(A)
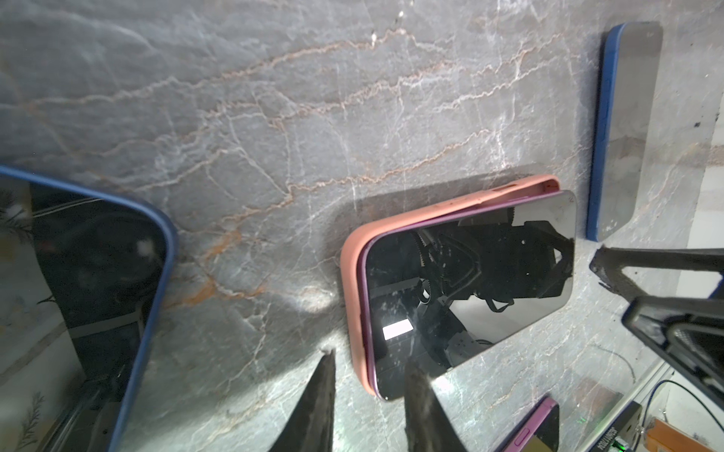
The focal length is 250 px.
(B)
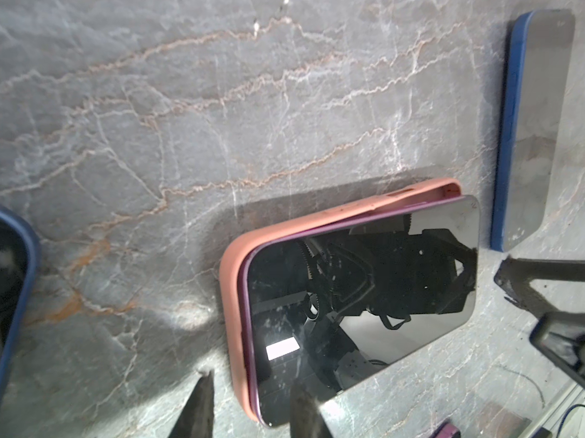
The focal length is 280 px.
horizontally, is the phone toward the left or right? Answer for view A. right
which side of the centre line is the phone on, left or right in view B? right
